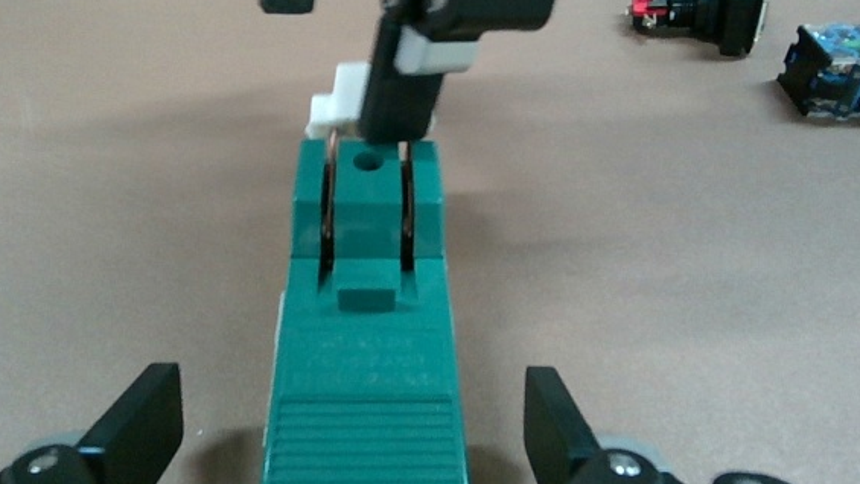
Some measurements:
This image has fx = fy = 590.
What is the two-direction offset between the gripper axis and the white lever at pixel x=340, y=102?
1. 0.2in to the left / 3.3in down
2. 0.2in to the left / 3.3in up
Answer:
2
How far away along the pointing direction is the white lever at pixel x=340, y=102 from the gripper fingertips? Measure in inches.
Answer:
1.0in
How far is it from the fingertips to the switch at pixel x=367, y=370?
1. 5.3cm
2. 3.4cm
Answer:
2
